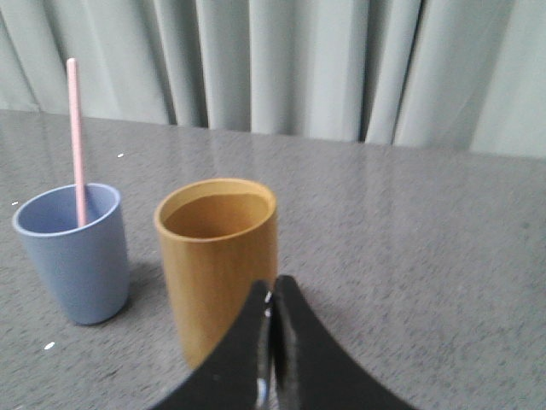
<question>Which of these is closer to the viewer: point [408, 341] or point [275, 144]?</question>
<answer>Point [408, 341].</answer>
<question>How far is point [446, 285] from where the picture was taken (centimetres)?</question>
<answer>About 39.4 centimeters.</answer>
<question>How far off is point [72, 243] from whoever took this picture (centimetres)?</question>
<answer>About 31.0 centimeters.</answer>
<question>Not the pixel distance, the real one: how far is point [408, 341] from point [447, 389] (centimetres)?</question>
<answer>About 4.6 centimeters.</answer>
